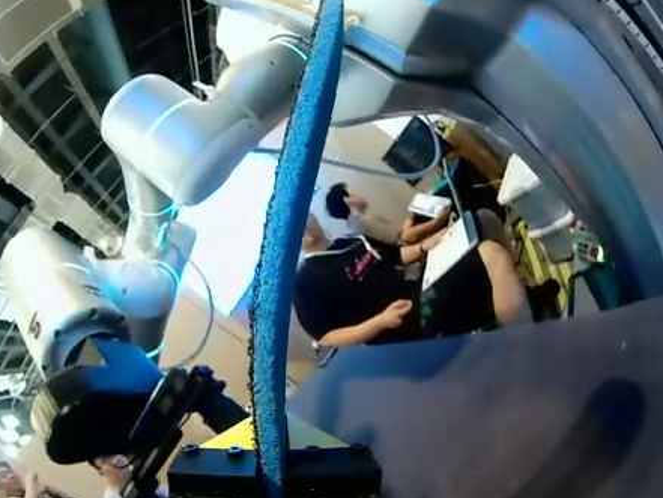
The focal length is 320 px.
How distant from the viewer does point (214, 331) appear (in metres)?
2.17

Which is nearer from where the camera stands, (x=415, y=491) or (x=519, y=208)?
(x=415, y=491)

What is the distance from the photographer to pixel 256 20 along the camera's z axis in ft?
1.25

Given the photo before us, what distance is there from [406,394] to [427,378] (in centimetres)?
4.1

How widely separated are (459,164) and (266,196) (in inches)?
55.27

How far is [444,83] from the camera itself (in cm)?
42.6

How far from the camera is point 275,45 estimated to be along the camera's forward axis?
40.4cm

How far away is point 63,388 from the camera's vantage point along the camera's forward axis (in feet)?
0.38

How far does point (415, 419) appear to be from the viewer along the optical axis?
34.8 cm

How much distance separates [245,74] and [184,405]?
39.7 centimetres

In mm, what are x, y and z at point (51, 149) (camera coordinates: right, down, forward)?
(-4282, -1827, 3433)

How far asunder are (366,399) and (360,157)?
2.26 meters

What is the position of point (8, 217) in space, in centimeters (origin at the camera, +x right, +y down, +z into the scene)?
(-508.1, -78.4, 310.9)

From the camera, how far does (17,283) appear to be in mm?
188

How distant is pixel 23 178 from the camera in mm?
3030

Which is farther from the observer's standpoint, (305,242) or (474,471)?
(305,242)

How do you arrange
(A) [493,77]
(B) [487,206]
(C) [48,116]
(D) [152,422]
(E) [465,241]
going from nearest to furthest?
(D) [152,422] → (A) [493,77] → (E) [465,241] → (B) [487,206] → (C) [48,116]
